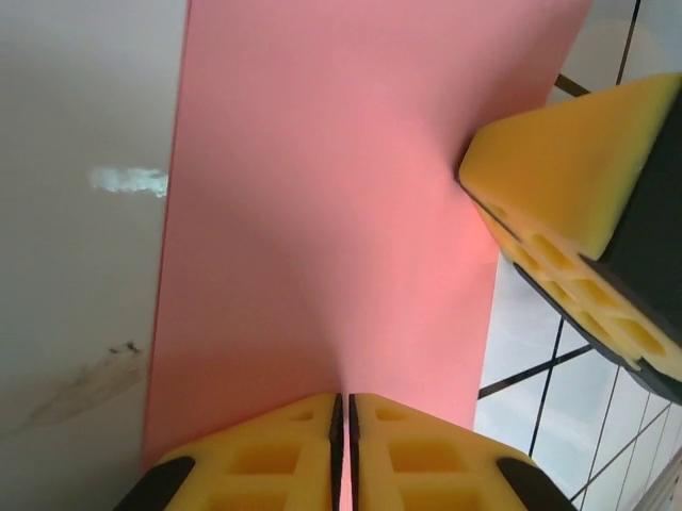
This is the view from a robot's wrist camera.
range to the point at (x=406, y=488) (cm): 6
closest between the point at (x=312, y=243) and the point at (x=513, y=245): point at (x=312, y=243)
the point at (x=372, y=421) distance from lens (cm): 8
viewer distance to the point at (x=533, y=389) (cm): 17
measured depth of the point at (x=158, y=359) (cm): 7
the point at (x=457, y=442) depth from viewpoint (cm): 7
